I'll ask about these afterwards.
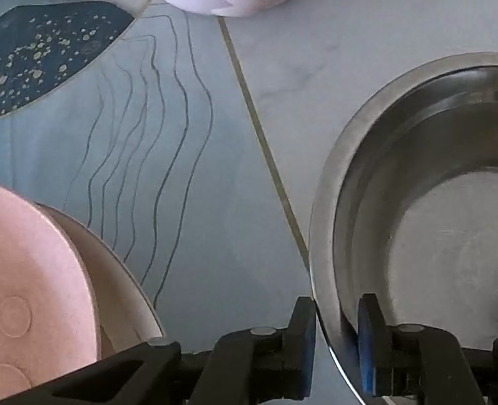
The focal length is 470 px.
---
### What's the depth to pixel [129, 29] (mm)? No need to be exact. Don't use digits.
Two hundred eighty-four millimetres

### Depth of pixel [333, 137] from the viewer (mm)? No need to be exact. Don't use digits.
Two hundred forty-two millimetres

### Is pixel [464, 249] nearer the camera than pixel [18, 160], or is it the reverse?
Pixel [464, 249]

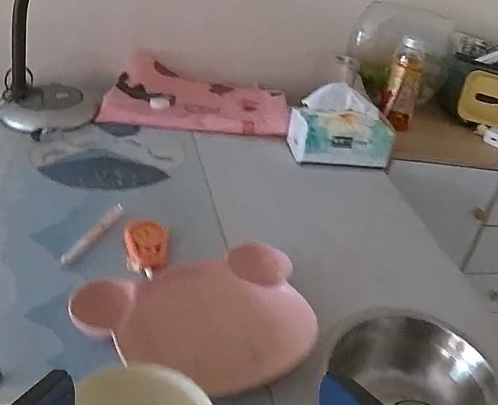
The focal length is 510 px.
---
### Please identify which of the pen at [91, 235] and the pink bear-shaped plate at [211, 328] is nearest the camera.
The pink bear-shaped plate

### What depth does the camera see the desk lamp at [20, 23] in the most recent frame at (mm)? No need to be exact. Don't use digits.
Seven hundred sixty-seven millimetres

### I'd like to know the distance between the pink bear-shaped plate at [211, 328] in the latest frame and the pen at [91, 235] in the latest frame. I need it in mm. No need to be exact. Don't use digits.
One hundred ninety-one millimetres

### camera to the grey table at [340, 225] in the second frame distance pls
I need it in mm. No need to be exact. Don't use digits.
Six hundred ninety-nine millimetres

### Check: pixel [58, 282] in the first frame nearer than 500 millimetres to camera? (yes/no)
Yes

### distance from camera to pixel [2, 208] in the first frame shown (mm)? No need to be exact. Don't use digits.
One hundred ninety-one millimetres

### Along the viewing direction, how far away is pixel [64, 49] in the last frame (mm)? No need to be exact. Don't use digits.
Nine hundred ninety-one millimetres

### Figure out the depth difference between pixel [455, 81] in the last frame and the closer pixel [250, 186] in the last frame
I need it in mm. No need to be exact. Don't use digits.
Three hundred thirty-seven millimetres

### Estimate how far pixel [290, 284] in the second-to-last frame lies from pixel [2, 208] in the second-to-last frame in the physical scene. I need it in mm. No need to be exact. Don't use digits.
One hundred thirty-eight millimetres

